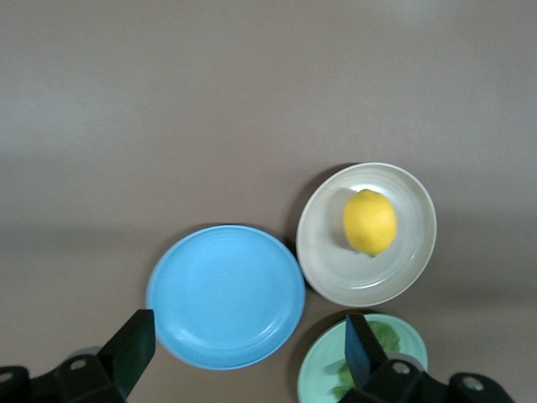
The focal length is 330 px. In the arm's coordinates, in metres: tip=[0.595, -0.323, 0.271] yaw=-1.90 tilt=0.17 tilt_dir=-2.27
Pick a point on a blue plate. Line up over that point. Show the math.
Blue plate: at (226, 293)
Going straight down, the gripper lands at: (231, 227)
Error right in the image ≈ -0.009 m
Error up in the image ≈ -0.090 m
Image right, in the arm's axes = (cos(yaw), sin(yaw)) = (cos(-1.90), sin(-1.90)) = (-0.323, -0.946)
Image up, in the arm's axes = (-sin(yaw), cos(yaw)) = (0.946, -0.323)
Move = error right × image right + error up × image up = -0.009 × (-0.323, -0.946) + (-0.090) × (0.946, -0.323) = (-0.082, 0.038) m
Goal = tip + move = (0.595, -0.323) + (-0.082, 0.038) = (0.513, -0.285) m
Distance to move = √((-0.082)² + 0.038²) = 0.090 m
Lined up already (within 0.02 m)? 0.090 ≥ 0.02, so no
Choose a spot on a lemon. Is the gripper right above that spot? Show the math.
Lemon: at (370, 220)
Going straight down, the gripper lands at: (231, 227)
Error right in the image ≈ 0.165 m
Error up in the image ≈ 0.007 m
Image right, in the arm's axes = (cos(yaw), sin(yaw)) = (cos(-1.90), sin(-1.90)) = (-0.323, -0.946)
Image up, in the arm's axes = (-sin(yaw), cos(yaw)) = (0.946, -0.323)
Move = error right × image right + error up × image up = 0.165 × (-0.323, -0.946) + 0.007 × (0.946, -0.323) = (-0.047, -0.158) m
Goal = tip + move = (0.595, -0.323) + (-0.047, -0.158) = (0.548, -0.481) m
Distance to move = √((-0.047)² + (-0.158)²) = 0.165 m
Lined up (within 0.02 m)? 0.165 ≥ 0.02, so no
